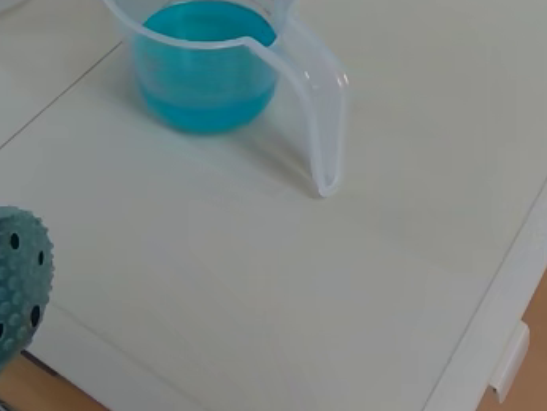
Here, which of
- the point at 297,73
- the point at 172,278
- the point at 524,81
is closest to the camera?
the point at 297,73

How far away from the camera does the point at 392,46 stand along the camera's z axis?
0.39 meters

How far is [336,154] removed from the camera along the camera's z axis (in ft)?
1.04

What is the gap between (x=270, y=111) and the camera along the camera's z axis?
0.36 metres

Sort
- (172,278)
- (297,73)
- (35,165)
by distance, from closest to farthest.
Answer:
(297,73) → (172,278) → (35,165)

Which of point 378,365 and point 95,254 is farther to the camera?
point 95,254

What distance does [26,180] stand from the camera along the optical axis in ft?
1.11

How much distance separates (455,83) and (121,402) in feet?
0.85

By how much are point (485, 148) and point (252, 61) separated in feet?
0.49

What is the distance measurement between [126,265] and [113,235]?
0.02m

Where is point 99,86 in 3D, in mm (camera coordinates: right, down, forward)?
(-97, -67, 369)

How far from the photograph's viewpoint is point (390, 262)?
320 millimetres

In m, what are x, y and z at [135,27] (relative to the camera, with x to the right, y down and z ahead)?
(-0.059, -0.077, 0.282)

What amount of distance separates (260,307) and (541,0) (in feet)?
0.96

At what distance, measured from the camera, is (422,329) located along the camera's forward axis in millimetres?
303

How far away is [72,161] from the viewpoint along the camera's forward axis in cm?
34.5

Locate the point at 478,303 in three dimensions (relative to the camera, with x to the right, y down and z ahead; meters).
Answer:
(0.106, 0.051, 0.310)

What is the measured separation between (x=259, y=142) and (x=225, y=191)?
0.04m

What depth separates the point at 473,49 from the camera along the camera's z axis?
1.280 ft

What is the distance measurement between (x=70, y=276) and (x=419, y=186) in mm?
187

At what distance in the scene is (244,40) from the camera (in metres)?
0.28

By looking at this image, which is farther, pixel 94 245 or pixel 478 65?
pixel 478 65

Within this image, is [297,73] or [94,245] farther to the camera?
[94,245]
